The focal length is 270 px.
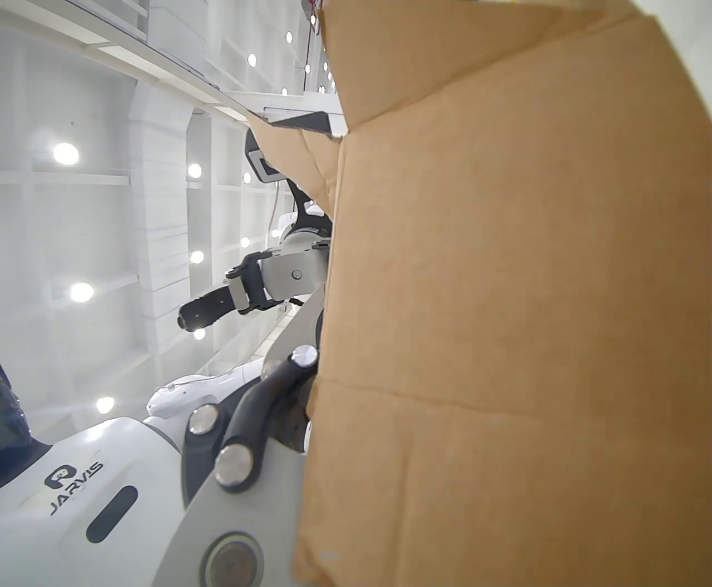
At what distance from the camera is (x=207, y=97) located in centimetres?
432.7

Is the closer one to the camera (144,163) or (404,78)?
(404,78)

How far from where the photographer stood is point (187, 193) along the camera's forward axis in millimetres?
4826

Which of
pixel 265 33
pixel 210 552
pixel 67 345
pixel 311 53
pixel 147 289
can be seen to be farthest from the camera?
pixel 311 53

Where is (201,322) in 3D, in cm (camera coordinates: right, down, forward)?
(-9.9, 2.8, 17.9)

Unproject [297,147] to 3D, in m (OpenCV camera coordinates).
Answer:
(-0.019, -0.052, 0.102)

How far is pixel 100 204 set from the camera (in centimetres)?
368.3

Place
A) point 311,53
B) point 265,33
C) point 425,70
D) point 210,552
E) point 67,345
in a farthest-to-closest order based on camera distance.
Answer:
point 311,53, point 265,33, point 67,345, point 425,70, point 210,552

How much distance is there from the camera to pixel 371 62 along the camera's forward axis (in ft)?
0.23

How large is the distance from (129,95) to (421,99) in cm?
551.0

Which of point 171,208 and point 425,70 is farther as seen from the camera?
point 171,208

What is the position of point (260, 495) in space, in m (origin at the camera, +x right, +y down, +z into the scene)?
(-0.018, 0.045, 0.053)

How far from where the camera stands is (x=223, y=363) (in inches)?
241.29

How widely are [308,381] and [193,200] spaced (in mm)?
6089

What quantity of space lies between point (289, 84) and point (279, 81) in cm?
33.5

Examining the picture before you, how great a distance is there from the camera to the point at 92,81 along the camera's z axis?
3.18 meters

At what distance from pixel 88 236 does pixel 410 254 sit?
5.17 meters

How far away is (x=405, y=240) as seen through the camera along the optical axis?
0.06m

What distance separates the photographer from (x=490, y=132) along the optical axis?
0.200ft

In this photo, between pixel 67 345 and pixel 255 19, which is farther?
pixel 255 19

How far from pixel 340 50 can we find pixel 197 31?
19.639ft

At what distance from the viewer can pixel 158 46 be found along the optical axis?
11.471ft

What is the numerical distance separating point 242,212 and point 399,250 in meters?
6.81
